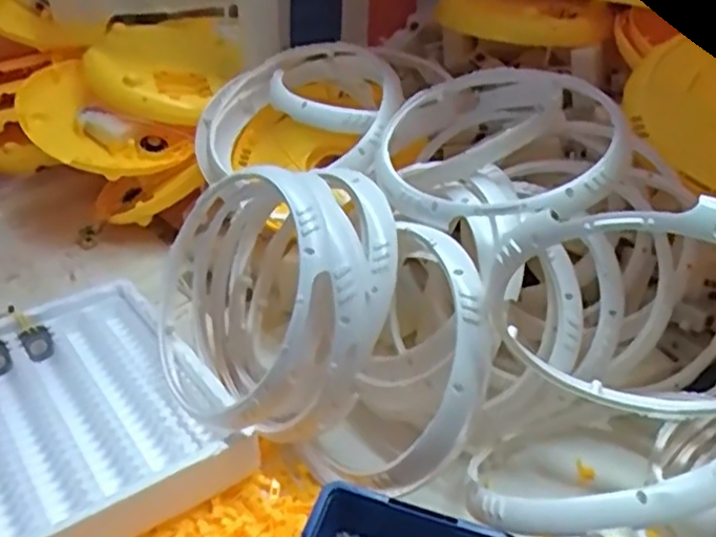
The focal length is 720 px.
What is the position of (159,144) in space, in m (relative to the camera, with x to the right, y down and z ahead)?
(-0.207, -0.130, 0.755)

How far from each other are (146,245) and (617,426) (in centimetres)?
50.0

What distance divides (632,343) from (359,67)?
14.63 inches

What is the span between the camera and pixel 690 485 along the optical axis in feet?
1.217

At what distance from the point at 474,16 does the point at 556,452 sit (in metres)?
0.451

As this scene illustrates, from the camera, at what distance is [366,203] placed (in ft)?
1.626

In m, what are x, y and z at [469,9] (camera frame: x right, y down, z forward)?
(0.115, -0.267, 0.748)

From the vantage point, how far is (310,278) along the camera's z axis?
44.2 centimetres

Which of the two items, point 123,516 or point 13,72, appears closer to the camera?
point 123,516

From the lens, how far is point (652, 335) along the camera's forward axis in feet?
1.715

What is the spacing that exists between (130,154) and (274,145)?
0.147 meters

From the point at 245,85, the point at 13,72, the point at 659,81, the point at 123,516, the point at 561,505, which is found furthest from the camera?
the point at 13,72

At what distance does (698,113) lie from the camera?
609mm

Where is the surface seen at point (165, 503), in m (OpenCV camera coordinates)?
(-0.122, 0.149, 0.458)

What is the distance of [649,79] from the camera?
62.1 cm

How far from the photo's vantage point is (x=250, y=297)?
2.056ft

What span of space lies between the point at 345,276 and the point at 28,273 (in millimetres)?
444

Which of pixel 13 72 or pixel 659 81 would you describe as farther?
pixel 13 72

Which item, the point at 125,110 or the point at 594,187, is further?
the point at 125,110

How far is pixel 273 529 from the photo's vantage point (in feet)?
1.514

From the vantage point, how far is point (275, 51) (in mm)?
751

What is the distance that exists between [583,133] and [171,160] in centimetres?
39.7

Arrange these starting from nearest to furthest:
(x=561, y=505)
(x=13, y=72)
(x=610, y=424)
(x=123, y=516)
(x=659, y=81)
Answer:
1. (x=561, y=505)
2. (x=123, y=516)
3. (x=610, y=424)
4. (x=659, y=81)
5. (x=13, y=72)
